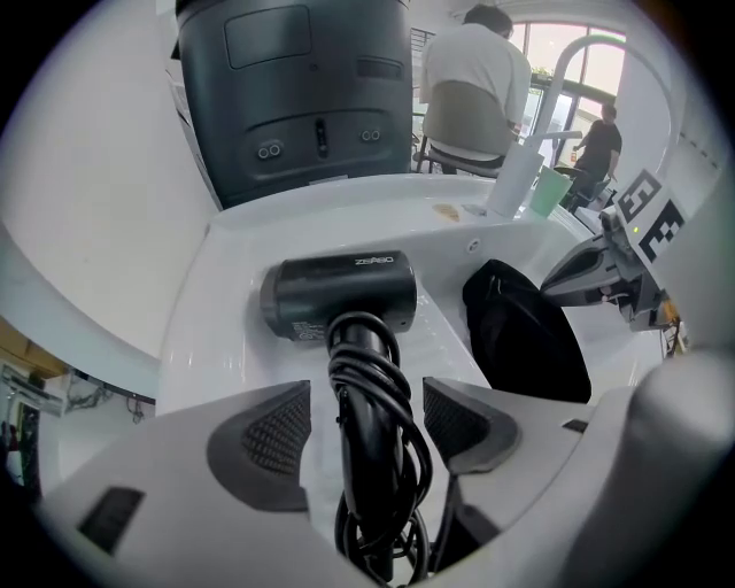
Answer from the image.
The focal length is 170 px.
Between point x=311, y=349 and point x=391, y=241, which is at greater depth?
point x=391, y=241
Is the gap between the camera and point x=505, y=306 smaller than 20 in?
yes
Out of point x=422, y=389 and point x=358, y=355, which one is the farther away?
point x=422, y=389
